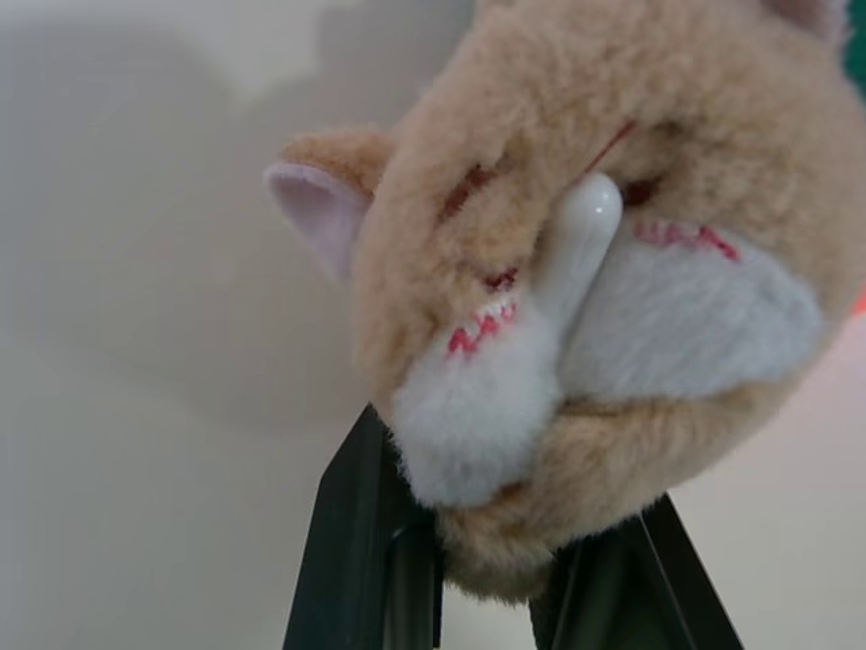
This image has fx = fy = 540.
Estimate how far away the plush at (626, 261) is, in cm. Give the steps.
Physical size ≈ 5.5 cm
Edge pixels: (464, 38), (751, 434)
Size in pixels = √((751 - 464)² + (434 - 38)²) = 489 px
Distance = focal length · physical size / size in pixels = 540 · 5.5 / 489 = 6.1 cm
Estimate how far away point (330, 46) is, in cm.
13.1
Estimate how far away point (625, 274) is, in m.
0.057
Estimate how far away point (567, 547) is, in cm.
6.3
